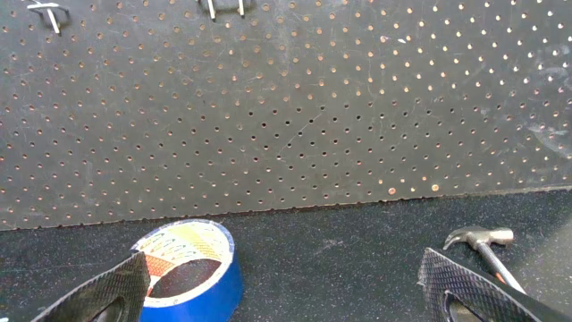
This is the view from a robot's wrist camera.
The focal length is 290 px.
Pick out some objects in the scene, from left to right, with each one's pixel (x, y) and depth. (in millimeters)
1. blue tape roll: [215, 300]; 217 mm
2. claw hammer: [479, 238]; 276 mm

